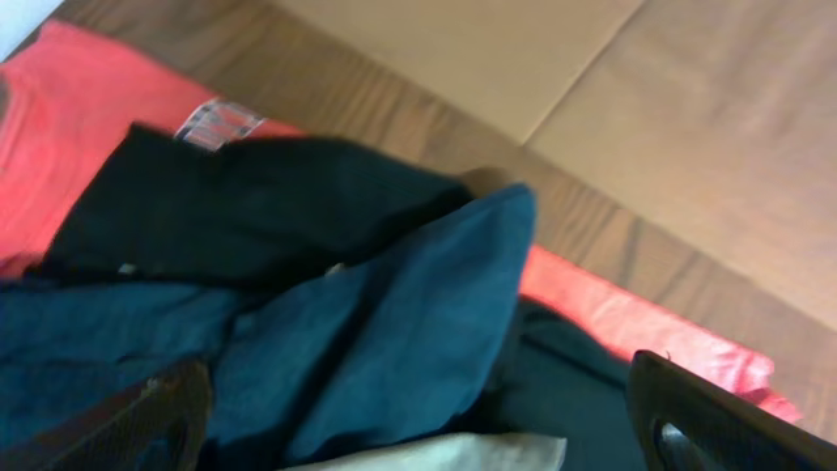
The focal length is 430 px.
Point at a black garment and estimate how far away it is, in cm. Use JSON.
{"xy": [249, 215], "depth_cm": 33.4}
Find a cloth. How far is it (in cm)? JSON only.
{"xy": [85, 85], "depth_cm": 34.2}
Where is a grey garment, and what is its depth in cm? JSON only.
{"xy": [458, 452], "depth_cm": 26.6}
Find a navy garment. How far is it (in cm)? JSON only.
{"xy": [349, 359], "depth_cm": 25.8}
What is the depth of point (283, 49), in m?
0.383
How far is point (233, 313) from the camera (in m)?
0.308
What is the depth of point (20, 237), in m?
0.317
